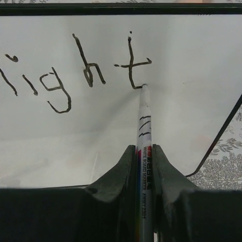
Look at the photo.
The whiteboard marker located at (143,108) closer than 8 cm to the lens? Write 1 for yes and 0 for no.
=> 0
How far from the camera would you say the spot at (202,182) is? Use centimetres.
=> 38.8
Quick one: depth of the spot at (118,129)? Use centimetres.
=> 23.7
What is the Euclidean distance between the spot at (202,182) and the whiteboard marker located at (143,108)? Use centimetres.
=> 29.2
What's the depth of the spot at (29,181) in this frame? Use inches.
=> 13.3
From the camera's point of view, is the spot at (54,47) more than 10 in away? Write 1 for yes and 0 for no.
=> 0
